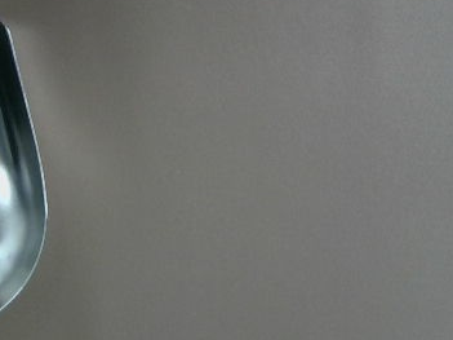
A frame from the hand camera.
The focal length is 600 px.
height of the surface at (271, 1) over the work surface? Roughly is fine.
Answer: 0cm
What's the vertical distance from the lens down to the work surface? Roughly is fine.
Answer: 29cm
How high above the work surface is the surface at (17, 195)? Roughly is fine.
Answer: 2cm
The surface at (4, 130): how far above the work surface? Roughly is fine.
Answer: 2cm
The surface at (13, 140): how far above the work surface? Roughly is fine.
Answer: 2cm
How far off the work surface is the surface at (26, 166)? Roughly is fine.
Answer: 2cm
